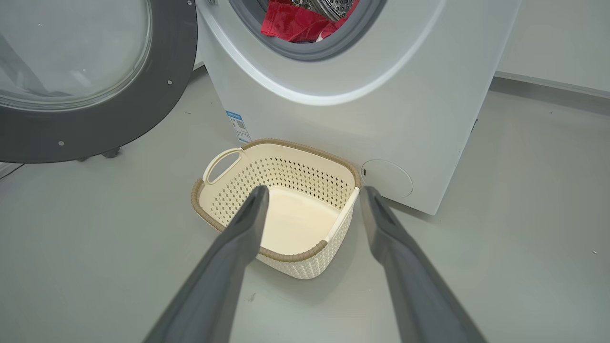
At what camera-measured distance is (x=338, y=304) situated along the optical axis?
1.411 ft

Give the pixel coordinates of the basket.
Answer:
(299, 148)

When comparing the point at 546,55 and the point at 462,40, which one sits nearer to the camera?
the point at 462,40

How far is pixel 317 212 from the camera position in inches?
22.47

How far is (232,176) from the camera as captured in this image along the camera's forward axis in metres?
0.52

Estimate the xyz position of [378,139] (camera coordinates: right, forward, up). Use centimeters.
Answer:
(13.8, 44.1, 9.1)

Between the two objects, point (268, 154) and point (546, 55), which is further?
point (546, 55)

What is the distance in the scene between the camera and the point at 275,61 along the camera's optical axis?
47.2 centimetres

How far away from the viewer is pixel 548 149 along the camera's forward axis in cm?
61.6

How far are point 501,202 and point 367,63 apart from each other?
450 millimetres

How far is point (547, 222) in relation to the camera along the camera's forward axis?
0.48m

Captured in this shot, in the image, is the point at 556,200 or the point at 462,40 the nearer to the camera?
the point at 462,40

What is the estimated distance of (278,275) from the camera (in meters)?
0.48

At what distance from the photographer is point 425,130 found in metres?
0.38

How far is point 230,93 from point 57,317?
0.62 meters

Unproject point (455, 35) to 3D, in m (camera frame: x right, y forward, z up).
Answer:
(0.180, 0.275, 0.183)

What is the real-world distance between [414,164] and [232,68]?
0.44m

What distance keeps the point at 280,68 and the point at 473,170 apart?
0.54 m
